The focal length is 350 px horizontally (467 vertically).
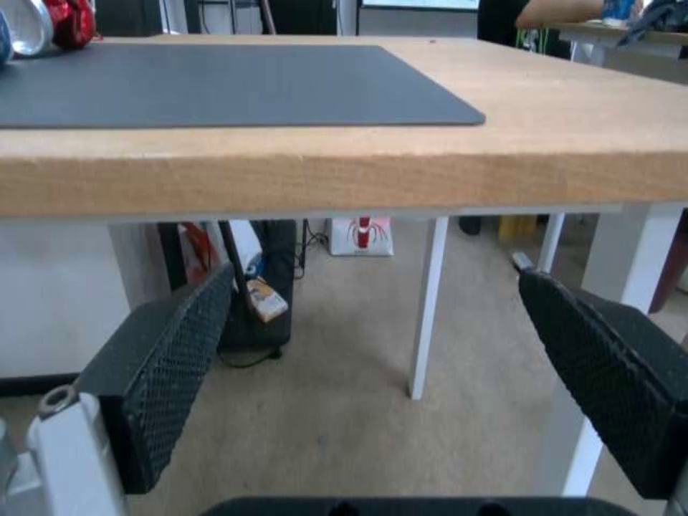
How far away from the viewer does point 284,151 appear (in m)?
0.15

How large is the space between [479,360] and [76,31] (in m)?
1.14

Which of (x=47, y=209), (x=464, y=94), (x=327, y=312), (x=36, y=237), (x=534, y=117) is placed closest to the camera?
(x=47, y=209)

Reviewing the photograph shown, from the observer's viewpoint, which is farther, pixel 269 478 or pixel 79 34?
pixel 269 478

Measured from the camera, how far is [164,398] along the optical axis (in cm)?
7.5

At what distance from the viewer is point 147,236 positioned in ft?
3.42

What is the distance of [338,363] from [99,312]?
2.254 ft

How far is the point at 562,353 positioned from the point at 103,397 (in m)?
0.11

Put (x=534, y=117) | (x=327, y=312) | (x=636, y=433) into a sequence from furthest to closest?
(x=327, y=312) → (x=534, y=117) → (x=636, y=433)

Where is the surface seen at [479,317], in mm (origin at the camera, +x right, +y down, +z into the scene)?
(498, 161, 1283)

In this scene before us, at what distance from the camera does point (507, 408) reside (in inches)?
39.00

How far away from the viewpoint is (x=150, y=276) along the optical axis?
1.06 meters

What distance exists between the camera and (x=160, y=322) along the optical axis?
82 mm

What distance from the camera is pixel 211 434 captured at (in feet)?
3.03

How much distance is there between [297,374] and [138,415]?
41.35 inches

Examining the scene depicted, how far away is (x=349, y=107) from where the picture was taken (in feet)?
0.68

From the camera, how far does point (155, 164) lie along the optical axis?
143 millimetres

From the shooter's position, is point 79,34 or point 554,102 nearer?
point 554,102

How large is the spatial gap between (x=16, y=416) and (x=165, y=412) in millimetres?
1269

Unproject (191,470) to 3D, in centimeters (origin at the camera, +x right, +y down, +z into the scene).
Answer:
(-38.2, 39.1, 85.1)

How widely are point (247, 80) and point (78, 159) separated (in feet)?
0.54

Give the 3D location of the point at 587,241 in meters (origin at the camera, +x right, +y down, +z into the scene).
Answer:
(1.230, -0.070, 1.747)

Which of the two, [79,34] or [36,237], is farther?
[36,237]
